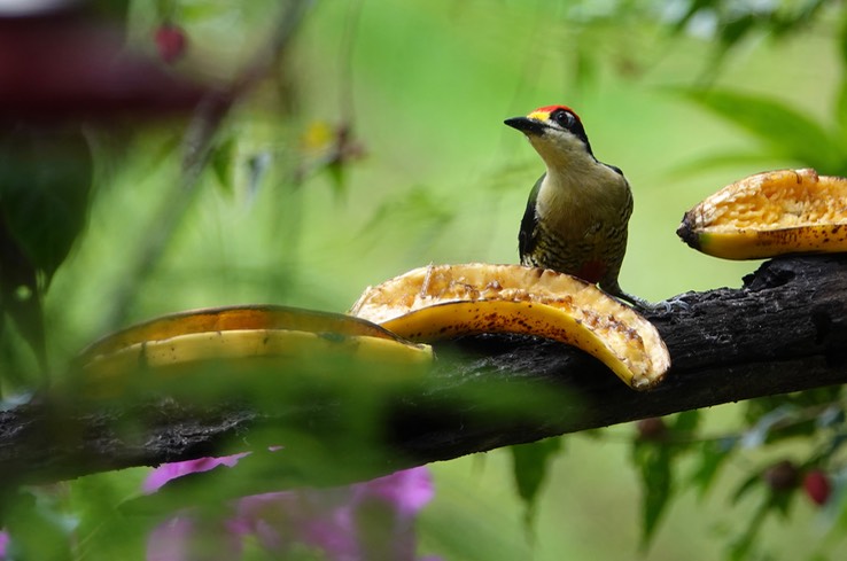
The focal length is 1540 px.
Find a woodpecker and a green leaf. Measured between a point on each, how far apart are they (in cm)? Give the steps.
Woodpecker: at (574, 204), depth ≈ 83.9 cm
Green leaf: at (775, 126), depth ≈ 104.5 cm
Difference across the image ≈ 16.9 cm
Depth difference = 104.5 − 83.9 = 20.6 cm
Distance = √(difference across the image² + depth difference²) = √(16.9² + 20.6²) = 26.6 cm
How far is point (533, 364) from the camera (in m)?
0.696
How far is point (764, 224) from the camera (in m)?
0.783
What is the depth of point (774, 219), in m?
0.788
